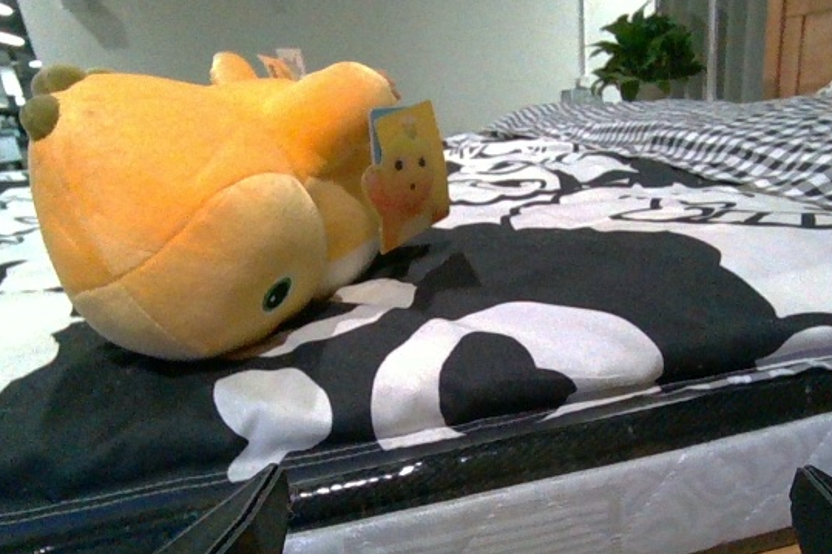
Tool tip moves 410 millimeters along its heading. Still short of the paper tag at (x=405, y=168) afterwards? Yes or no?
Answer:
no
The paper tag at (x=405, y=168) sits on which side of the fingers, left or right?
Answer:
From what I can see, left.
